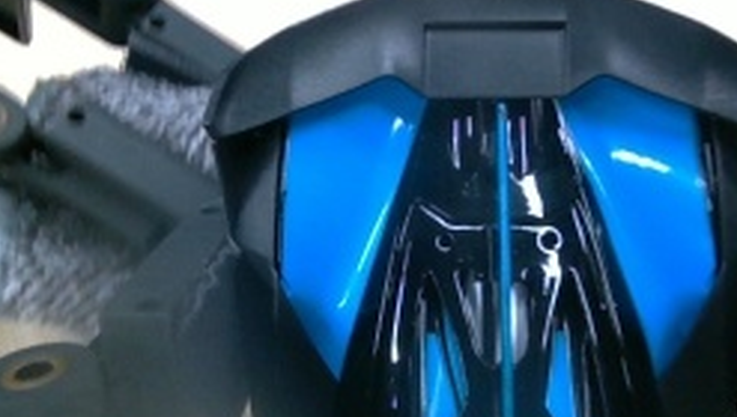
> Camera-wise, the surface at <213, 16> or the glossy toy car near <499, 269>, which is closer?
glossy toy car near <499, 269>
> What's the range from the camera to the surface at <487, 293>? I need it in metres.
0.072
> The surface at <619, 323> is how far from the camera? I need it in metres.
0.070
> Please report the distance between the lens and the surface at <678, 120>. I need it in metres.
0.070
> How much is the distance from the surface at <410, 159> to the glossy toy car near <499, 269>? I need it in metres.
0.016
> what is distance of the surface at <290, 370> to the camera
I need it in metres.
0.074
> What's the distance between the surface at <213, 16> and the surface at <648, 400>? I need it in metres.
0.251
